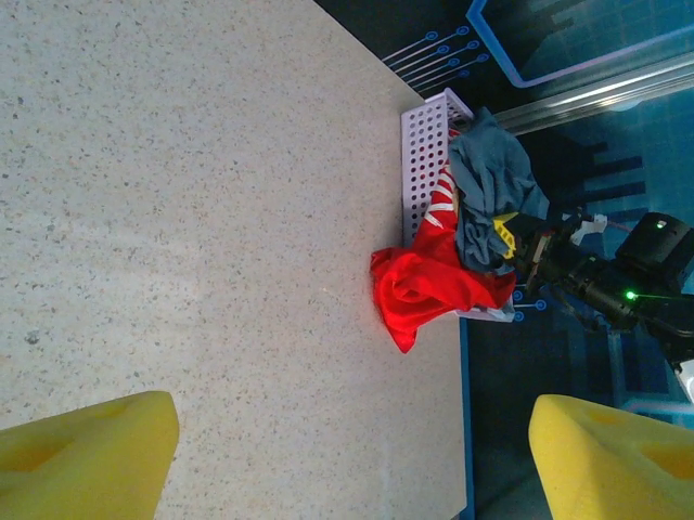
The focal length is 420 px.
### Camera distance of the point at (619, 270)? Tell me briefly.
The distance between the lens and the point at (619, 270) is 0.471 meters.

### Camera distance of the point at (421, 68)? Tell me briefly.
The distance between the lens and the point at (421, 68) is 0.665 meters.

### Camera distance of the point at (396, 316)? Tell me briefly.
The distance between the lens and the point at (396, 316) is 0.550 meters.

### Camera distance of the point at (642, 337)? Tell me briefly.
The distance between the lens and the point at (642, 337) is 0.636 meters.

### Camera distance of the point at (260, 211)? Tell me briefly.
The distance between the lens and the point at (260, 211) is 0.422 meters.

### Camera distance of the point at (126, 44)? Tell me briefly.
The distance between the lens and the point at (126, 44) is 0.330 meters.

